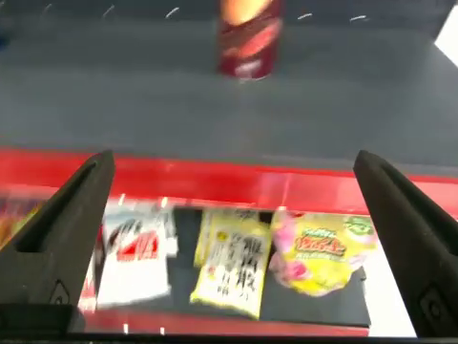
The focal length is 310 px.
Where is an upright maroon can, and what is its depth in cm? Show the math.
Location: (250, 43)
Endpoints: (218, 39), (278, 39)
Apparent size = 278 - 218 = 60 px
True size ≈ 6.3 cm
Distance from the camera = focal length * true size / apparent size = 310 * 6.3 / 60 = 32.5 cm
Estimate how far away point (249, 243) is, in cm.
67.0
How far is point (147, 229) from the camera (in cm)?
66.1
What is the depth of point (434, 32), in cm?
46.8
